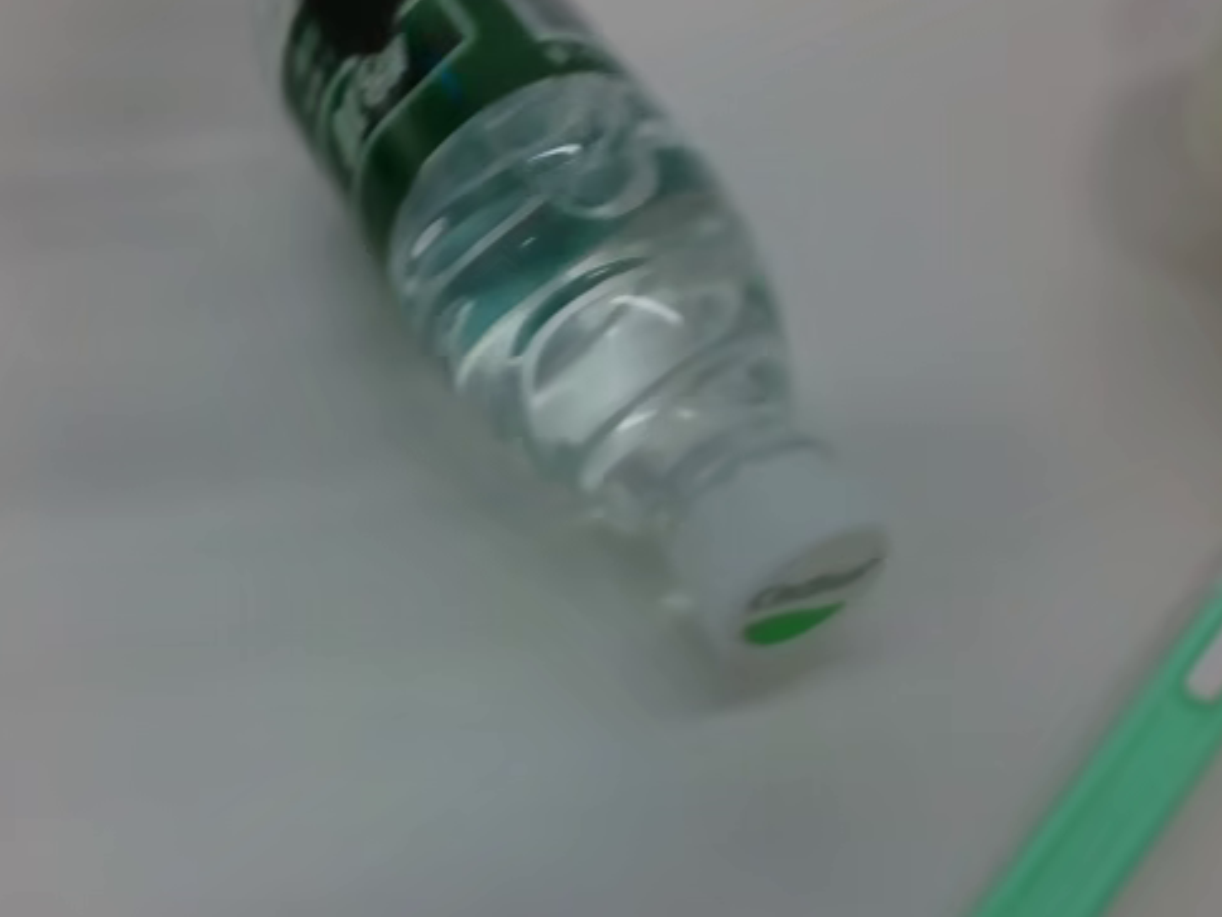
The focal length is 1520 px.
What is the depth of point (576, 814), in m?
0.25
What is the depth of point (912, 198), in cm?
33.4
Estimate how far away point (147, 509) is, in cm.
28.3
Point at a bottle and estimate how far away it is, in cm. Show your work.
Position in the image: (564, 248)
Edges: (436, 355), (714, 180)
Size in pixels = sqrt((714 - 436)^2 + (355 - 180)^2) = 328 px
Real size: about 5.5 cm
Depth = focal length * real size / size in pixels = 1520 * 5.5 / 328 = 25.5 cm
